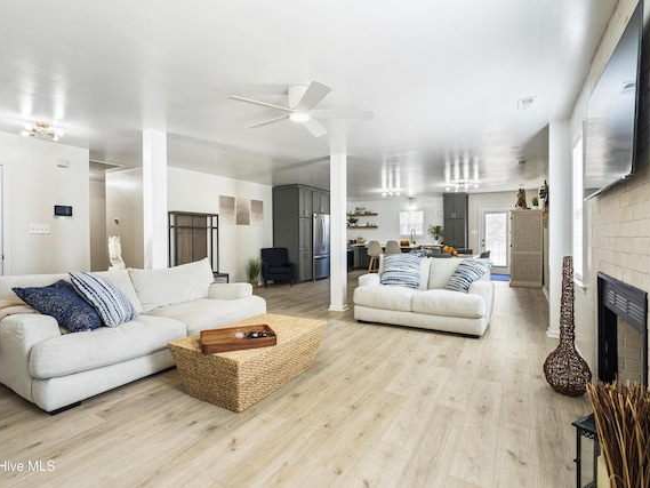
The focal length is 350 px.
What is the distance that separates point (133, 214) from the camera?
640 centimetres

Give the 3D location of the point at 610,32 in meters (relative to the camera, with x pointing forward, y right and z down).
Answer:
(2.20, 1.75, -1.30)

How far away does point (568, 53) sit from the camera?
2.57 m

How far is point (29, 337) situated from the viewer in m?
2.26

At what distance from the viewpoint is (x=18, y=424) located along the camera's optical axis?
7.01 feet

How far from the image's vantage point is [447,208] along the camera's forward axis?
10621 millimetres

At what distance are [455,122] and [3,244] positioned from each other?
5.62 m

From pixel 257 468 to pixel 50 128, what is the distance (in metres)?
4.34

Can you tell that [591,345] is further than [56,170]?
No

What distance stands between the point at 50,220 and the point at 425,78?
5047 mm

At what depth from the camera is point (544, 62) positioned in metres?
2.70

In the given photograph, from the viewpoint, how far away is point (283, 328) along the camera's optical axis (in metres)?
2.89

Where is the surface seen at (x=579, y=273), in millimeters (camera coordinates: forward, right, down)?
(3439, 2446, 285)

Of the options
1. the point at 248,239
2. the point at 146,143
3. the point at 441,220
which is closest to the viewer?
the point at 146,143

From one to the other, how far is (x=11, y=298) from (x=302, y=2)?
9.77 feet

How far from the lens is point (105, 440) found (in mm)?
1975

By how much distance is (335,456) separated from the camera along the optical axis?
1.85 m

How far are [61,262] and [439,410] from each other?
5195 mm

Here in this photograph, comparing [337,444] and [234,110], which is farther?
[234,110]

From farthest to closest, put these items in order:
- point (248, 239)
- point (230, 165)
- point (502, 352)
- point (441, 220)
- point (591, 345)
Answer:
point (441, 220)
point (248, 239)
point (230, 165)
point (502, 352)
point (591, 345)

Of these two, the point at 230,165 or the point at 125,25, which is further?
the point at 230,165

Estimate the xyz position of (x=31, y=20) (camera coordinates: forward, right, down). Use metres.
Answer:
(2.09, -1.78, -1.35)

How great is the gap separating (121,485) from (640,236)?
2.67 meters
